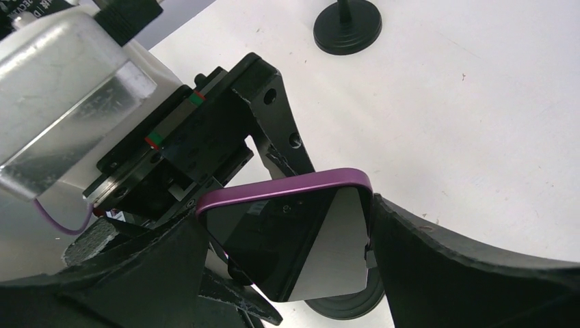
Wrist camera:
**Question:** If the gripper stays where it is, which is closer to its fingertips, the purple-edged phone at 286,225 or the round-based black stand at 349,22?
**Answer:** purple-edged phone

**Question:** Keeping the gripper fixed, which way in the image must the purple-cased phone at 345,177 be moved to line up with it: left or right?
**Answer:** left

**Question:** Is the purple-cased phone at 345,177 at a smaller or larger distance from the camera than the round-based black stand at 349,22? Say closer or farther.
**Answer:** closer

